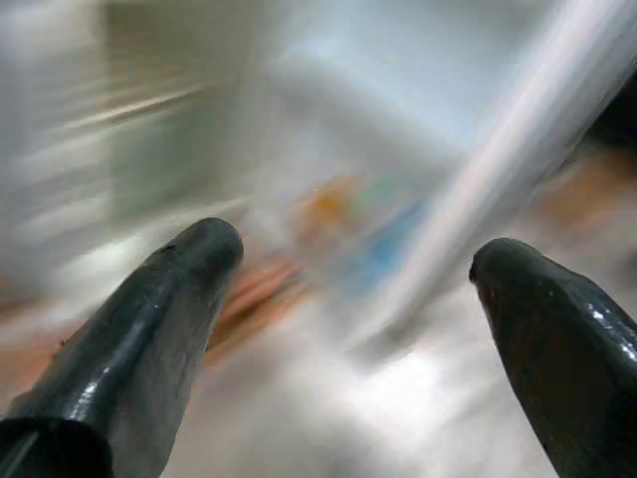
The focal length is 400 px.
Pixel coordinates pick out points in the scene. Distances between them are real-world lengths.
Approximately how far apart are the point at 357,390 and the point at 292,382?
15.2 cm

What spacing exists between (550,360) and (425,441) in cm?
93.6

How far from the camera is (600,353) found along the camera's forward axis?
0.06m

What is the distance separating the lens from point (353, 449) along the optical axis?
839 mm

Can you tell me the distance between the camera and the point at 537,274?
7.9 centimetres

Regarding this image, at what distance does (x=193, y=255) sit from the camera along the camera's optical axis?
8.0cm

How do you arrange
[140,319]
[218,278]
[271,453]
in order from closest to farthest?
[140,319] → [218,278] → [271,453]

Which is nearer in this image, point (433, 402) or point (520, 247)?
point (520, 247)

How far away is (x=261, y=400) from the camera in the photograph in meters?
0.86

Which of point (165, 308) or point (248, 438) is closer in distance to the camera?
point (165, 308)

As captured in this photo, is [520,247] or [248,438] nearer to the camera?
[520,247]

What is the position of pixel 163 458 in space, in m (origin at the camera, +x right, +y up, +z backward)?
(-0.027, -0.040, -0.072)

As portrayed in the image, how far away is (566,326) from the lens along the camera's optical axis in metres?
0.07

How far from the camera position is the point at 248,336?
36.84 inches

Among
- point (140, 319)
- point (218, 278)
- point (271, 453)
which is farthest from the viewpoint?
point (271, 453)

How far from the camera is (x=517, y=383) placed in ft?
0.28

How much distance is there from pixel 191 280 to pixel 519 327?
0.07 m

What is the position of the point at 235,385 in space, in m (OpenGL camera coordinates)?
(-0.177, -0.325, -0.867)

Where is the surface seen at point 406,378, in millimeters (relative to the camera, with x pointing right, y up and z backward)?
(214, -350, -978)

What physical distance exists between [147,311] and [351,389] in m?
0.93

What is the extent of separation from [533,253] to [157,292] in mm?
76

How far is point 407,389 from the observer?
956mm

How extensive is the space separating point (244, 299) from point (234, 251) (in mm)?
833
